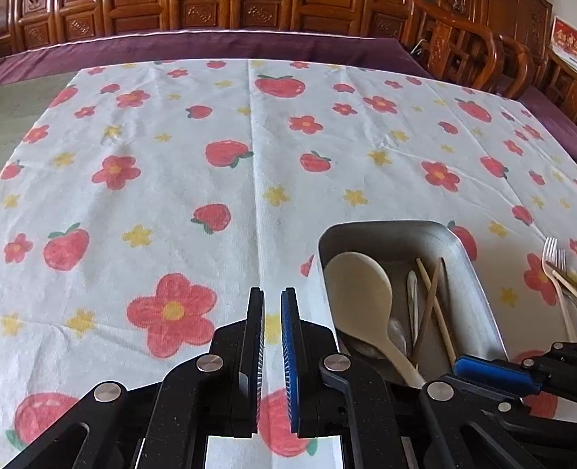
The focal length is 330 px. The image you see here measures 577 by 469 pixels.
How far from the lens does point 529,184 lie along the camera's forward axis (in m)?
0.41

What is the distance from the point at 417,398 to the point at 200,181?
29.5cm

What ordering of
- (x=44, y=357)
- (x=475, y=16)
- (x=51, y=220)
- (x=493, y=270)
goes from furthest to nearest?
(x=475, y=16)
(x=493, y=270)
(x=51, y=220)
(x=44, y=357)

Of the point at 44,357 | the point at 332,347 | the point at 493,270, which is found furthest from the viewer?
the point at 493,270

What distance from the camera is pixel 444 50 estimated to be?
0.84 m

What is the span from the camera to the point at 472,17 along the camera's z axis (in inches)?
39.70

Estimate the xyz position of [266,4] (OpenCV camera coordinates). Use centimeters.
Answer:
(-6.7, -80.6, 95.9)

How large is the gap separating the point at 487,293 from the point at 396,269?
0.335 ft

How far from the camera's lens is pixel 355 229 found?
24.3cm

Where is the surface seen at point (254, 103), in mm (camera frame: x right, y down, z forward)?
(-47, -180, 432)

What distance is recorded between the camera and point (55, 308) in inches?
8.50

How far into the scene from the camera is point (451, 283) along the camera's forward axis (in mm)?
251

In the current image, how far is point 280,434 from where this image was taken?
18.8 centimetres

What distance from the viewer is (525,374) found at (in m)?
0.14

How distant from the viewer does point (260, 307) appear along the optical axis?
0.11 m

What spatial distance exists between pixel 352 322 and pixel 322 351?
130 mm

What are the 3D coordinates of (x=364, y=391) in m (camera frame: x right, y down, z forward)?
(0.018, 0.037, 0.070)

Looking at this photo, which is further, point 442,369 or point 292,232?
point 292,232

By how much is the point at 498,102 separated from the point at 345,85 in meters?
0.41

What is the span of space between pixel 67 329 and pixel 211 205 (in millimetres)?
172

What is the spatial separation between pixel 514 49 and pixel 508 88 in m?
0.12

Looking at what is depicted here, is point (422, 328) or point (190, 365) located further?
point (422, 328)
